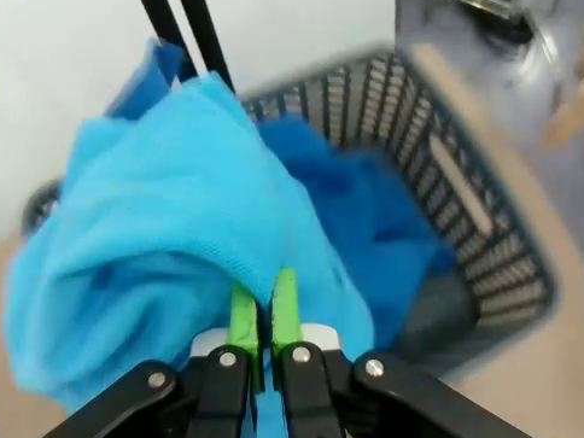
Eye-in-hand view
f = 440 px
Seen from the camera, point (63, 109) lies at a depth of 59 centimeters.
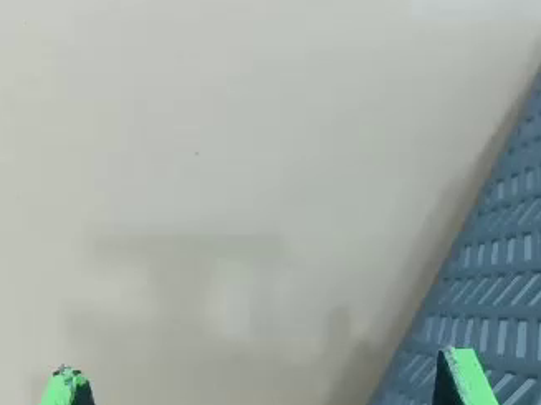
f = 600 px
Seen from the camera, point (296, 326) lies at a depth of 25 centimeters.
